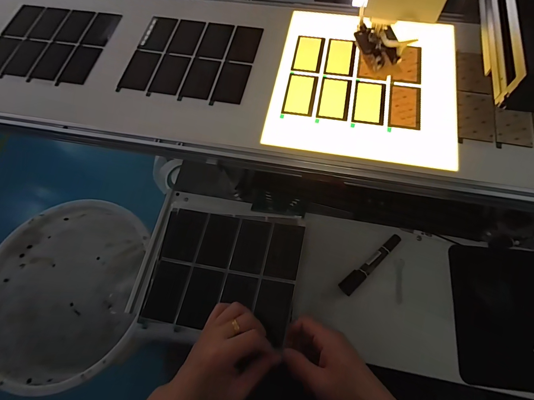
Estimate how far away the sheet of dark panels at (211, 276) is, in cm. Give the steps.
Endpoints: (153, 268), (294, 289)
True size ≈ 22.2 cm
Size in pixels = sqrt((294 - 153)^2 + (289 - 268)^2) = 143 px
Focal length ≈ 300 px
Depth = focal length * true size / size in pixels = 300 * 22.2 / 143 = 46.6 cm
